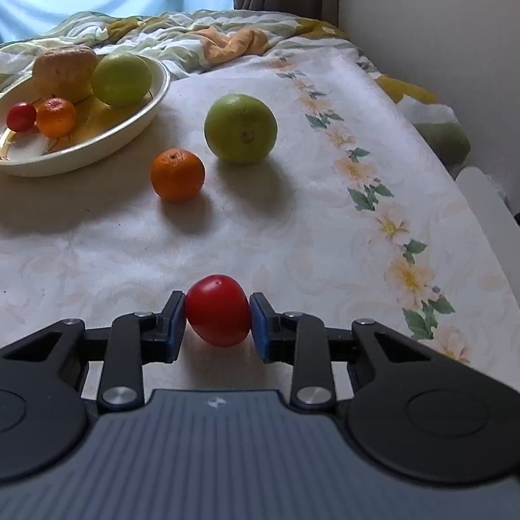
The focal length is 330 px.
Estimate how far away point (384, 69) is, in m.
0.919
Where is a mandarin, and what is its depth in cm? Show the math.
Pixel: (178, 174)
Edges: (150, 175), (205, 175)
Span in pixels = 205 - 150 = 55 px
True span ≈ 3.6 cm
Depth = focal length × true span / span in pixels = 330 × 3.6 / 55 = 21.6 cm
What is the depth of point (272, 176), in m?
0.237
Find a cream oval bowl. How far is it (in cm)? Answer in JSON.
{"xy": [131, 135], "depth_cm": 24.7}
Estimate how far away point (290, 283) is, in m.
0.182
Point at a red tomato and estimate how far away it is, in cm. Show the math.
Pixel: (218, 316)
Edges: (199, 281), (239, 343)
Span in pixels = √((239 - 199)² + (343 - 281)²) = 74 px
True span ≈ 3.1 cm
Depth = focal length × true span / span in pixels = 330 × 3.1 / 74 = 13.8 cm
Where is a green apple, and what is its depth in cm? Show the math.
Pixel: (240, 128)
Edges: (204, 126), (277, 132)
Span in pixels = √((277 - 204)² + (132 - 126)²) = 73 px
True span ≈ 5.2 cm
Depth = focal length × true span / span in pixels = 330 × 5.2 / 73 = 23.5 cm
